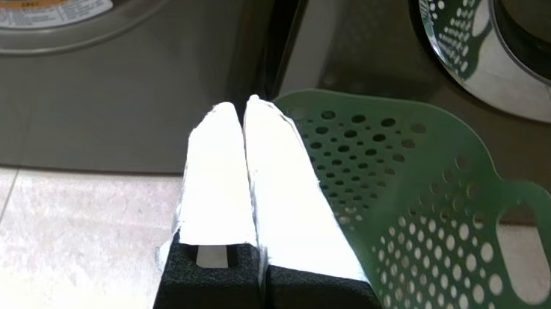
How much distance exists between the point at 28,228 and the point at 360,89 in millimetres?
555

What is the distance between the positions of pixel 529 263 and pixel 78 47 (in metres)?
0.82

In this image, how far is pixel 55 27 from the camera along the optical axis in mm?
570

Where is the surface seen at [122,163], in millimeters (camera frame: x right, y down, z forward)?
(-261, 14, 793)

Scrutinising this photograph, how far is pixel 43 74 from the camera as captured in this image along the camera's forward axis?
0.60m

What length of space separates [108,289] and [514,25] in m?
0.64

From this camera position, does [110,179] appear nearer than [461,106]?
No

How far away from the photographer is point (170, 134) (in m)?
0.75

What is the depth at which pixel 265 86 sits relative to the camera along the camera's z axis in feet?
2.33

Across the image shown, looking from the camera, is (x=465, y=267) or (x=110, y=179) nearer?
(x=465, y=267)

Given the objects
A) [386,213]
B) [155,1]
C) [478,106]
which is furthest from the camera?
[386,213]

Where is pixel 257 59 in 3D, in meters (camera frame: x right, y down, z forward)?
(-0.027, -0.131, 0.661)

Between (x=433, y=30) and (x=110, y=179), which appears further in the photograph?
(x=110, y=179)

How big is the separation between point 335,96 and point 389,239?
28.4cm

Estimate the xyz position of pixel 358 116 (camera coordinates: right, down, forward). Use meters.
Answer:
(0.102, -0.049, 0.636)

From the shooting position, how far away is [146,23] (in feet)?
1.83

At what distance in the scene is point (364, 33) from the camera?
0.58 m

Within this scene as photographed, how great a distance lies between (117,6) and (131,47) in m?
0.05

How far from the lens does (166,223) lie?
2.627 ft

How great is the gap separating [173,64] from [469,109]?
0.38 meters

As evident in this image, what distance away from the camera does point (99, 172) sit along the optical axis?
82.2 cm

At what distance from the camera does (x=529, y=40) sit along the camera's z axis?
1.912ft

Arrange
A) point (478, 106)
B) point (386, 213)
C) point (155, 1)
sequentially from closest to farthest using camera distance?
point (155, 1) < point (478, 106) < point (386, 213)
